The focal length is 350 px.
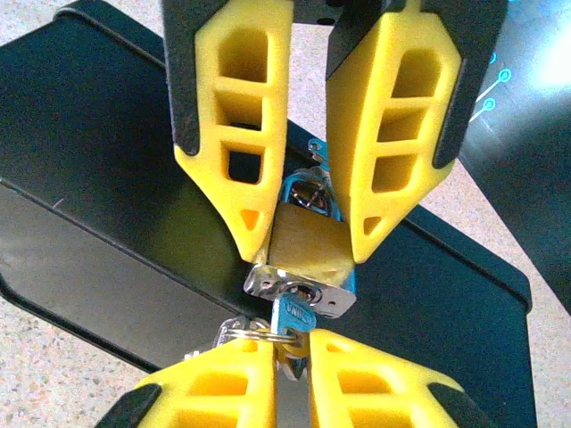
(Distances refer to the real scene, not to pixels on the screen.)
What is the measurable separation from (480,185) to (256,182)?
57.0cm

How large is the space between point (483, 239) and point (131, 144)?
50.2 cm

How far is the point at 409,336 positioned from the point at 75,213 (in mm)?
114

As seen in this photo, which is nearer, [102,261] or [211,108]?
[211,108]

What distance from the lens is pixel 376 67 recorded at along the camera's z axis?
2.98 inches

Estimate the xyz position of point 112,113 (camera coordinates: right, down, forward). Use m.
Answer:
(-0.059, -0.035, 0.117)

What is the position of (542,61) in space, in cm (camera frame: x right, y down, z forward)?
(34.8, -21.4, 47.1)

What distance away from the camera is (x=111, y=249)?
0.10m

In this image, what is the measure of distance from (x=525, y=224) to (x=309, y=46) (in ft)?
1.42

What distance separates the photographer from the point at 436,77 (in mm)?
78

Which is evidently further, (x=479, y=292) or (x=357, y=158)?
(x=479, y=292)

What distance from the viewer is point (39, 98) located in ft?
0.36

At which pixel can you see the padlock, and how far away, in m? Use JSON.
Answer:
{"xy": [305, 234], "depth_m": 0.101}

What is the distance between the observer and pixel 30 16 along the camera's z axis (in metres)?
0.35

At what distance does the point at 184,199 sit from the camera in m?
0.11

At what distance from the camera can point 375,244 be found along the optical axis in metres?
0.10

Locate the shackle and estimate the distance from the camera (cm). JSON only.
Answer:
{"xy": [308, 189], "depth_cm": 11.9}

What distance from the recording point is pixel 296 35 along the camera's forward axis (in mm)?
558

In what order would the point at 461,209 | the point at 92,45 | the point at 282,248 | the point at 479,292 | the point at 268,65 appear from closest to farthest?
the point at 268,65
the point at 282,248
the point at 92,45
the point at 479,292
the point at 461,209
